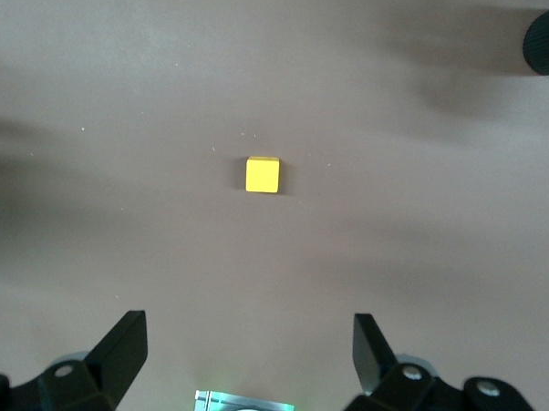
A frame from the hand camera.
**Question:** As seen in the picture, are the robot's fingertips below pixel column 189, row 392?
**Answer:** No.

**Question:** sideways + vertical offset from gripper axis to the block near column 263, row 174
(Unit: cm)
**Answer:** You'd move 0.6 cm to the left and 4.5 cm up.

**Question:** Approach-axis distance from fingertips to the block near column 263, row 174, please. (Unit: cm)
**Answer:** 38.6 cm along the approach axis.

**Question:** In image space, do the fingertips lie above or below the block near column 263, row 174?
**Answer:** In the picture, the fingertips are below the block near column 263, row 174.

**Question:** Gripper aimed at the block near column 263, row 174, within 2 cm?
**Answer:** no

